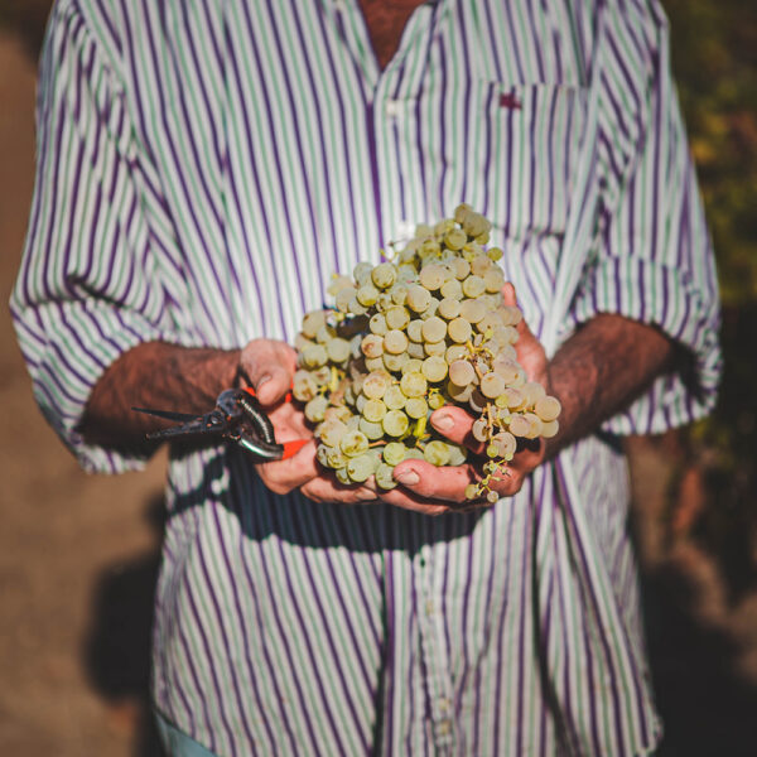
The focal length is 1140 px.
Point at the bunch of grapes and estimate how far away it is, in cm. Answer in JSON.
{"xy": [420, 361], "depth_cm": 81.6}
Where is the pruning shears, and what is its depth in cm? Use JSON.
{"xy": [231, 425], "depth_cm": 86.1}
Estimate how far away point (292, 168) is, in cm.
97.8
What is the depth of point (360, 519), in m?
0.969
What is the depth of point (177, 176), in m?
0.978
